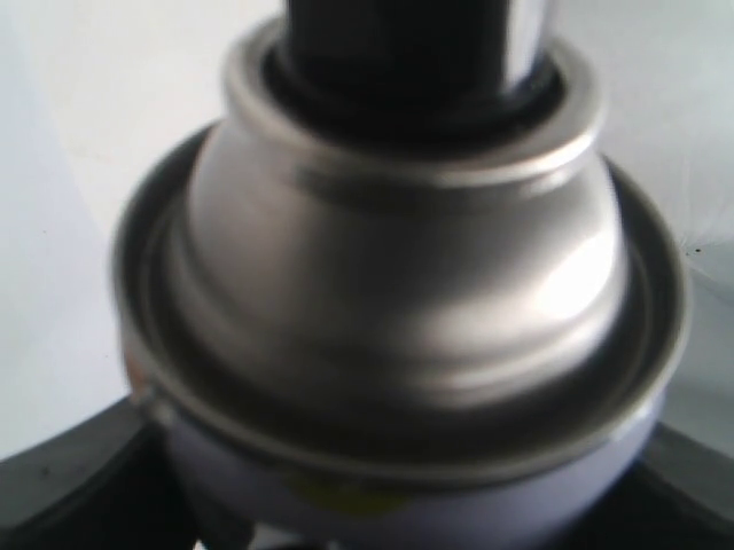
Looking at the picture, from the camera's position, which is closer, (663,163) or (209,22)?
(209,22)

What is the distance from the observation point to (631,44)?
0.68 metres

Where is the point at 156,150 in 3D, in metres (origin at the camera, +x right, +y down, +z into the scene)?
(-0.093, -0.045, 0.253)

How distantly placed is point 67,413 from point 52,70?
0.409 ft

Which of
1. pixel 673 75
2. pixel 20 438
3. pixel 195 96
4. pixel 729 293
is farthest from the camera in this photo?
pixel 729 293

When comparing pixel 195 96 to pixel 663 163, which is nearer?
pixel 195 96

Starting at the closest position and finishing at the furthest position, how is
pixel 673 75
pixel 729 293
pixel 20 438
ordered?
pixel 20 438
pixel 673 75
pixel 729 293

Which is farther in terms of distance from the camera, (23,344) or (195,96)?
(195,96)

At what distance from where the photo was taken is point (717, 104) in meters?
0.68

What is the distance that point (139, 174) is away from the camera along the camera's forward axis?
244 mm

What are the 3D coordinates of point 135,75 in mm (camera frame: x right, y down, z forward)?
(-98, -76, 243)

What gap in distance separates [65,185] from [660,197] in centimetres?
73.5

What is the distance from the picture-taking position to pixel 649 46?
67.6 cm

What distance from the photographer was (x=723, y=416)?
3.013 ft

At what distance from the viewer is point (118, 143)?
23.4 cm

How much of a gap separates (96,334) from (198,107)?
122mm

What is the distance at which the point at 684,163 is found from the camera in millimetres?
723

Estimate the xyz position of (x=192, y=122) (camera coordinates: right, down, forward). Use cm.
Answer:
(-8.5, -6.3, 27.6)

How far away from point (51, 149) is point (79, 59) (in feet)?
0.13

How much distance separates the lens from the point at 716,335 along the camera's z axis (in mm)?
849

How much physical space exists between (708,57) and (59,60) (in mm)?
699

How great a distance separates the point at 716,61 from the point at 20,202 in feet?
2.40

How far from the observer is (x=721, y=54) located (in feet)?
2.15
